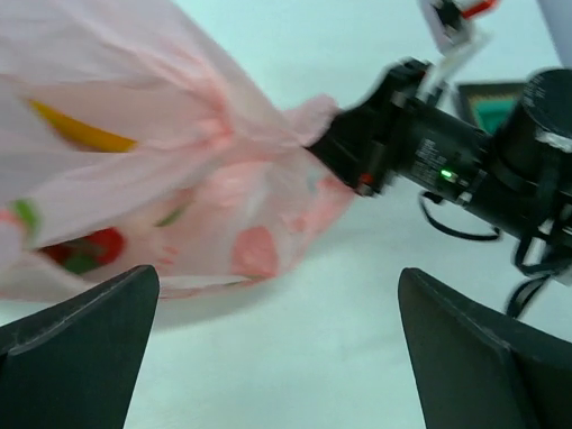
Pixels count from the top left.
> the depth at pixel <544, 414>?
roughly 2.5 in
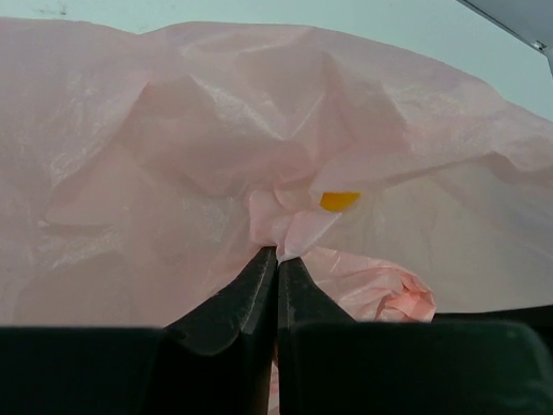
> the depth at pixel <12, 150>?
roughly 10.6 in
